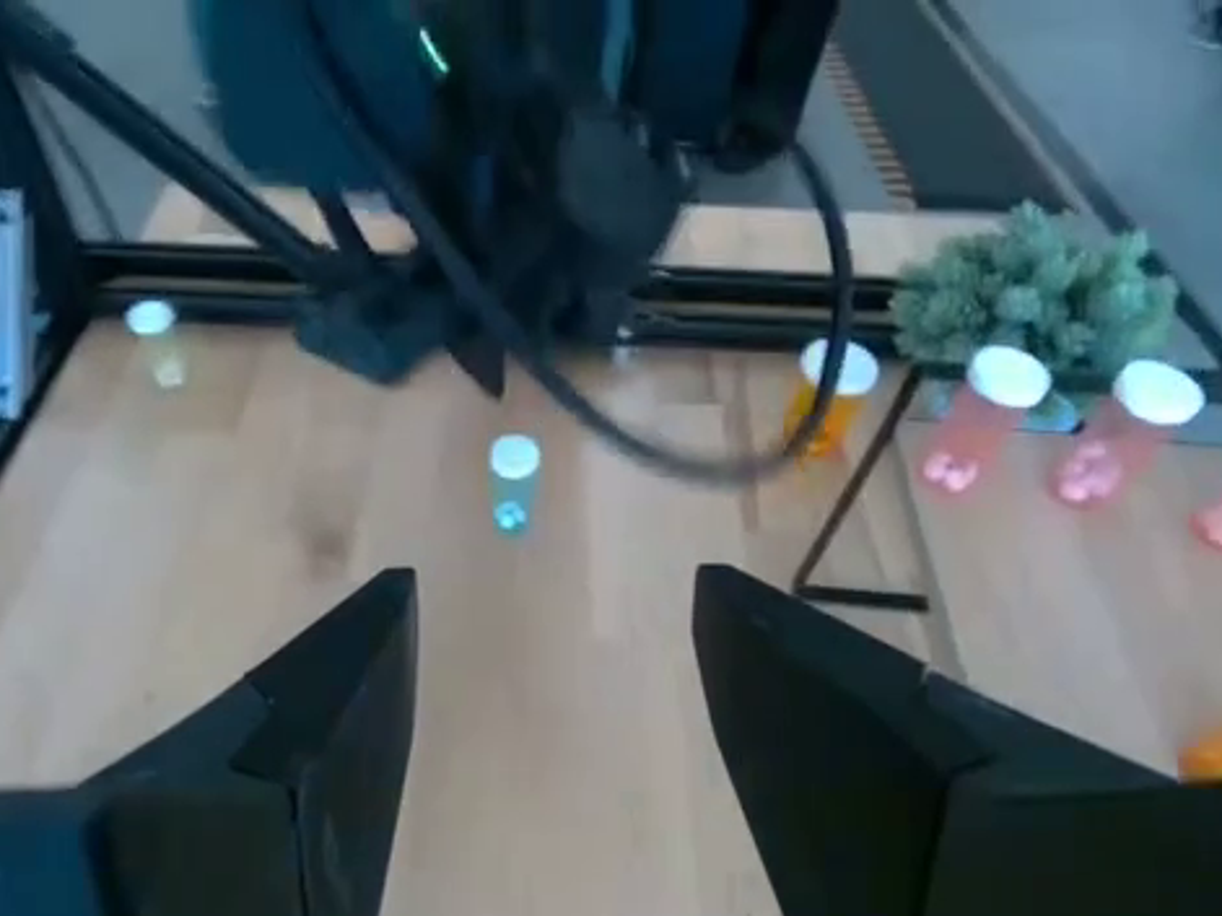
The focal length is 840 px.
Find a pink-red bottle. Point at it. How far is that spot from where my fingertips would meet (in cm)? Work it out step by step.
Where the fingertips would meet: at (573, 604), depth ≈ 10.9 cm
Pink-red bottle: at (1158, 400), depth ≈ 30.6 cm
Ahead = object depth − fingertip depth = 30.6 − 10.9 = 19.7 cm
Right of the fingertips ≈ 23.6 cm
Down from the fingertips ≈ -4.1 cm
Total distance = √(ahead² + right² + down²) = √(19.7² + 23.6² + (-4.1)²) = 31.0 cm
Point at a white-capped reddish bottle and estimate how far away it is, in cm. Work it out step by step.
Position in the image: (1007, 380)
Edge pixels: (927, 478), (1028, 353)
Size in the image = √((1028 − 927)² + (478 − 353)²) = 161 px
Physical size ≈ 6.4 cm
Distance from the camera = focal length × physical size ÷ size in the image = 840 × 6.4 ÷ 161 = 33.4 cm
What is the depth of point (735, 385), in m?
0.60
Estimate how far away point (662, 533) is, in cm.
51.6
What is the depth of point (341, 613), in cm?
8.9
